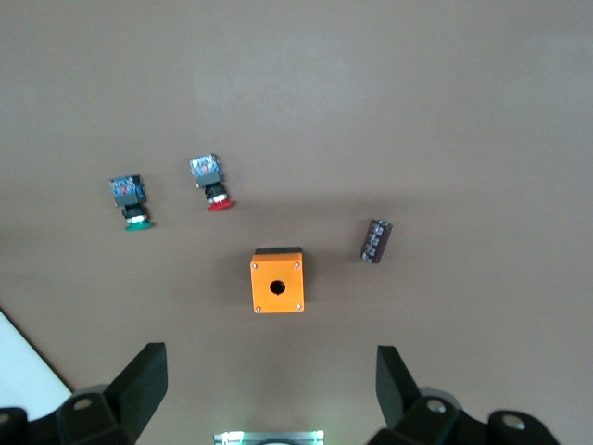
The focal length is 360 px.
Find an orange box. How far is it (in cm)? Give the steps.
Position in the image: (276, 268)
Endpoints: (276, 247), (278, 311)
Size in the image = √((278 − 276)² + (311 − 247)²) = 64 px
Physical size ≈ 9.3 cm
Depth = focal length × physical size ÷ size in the image = 360 × 9.3 ÷ 64 = 52.3 cm
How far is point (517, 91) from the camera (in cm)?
49.8
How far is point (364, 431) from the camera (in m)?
0.640
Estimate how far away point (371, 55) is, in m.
0.487
